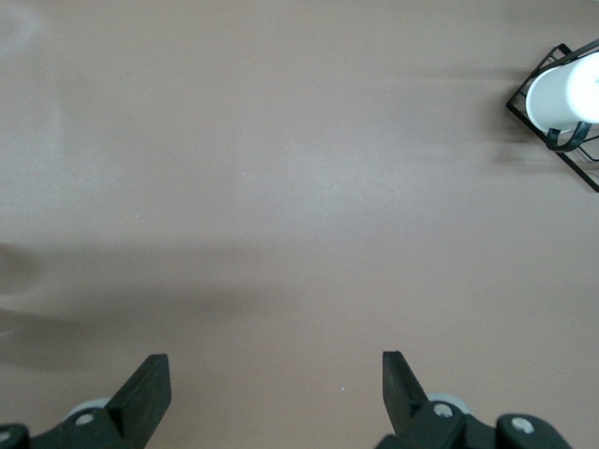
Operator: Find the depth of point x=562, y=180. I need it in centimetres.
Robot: 59.6 cm
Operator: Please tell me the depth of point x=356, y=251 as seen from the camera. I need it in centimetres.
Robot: 59.3 cm
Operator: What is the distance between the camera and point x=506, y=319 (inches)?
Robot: 24.0 in
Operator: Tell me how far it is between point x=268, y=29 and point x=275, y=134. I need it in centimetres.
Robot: 16.4 cm
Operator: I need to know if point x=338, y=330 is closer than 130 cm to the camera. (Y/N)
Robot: Y
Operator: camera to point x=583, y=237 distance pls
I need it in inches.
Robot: 23.8 in
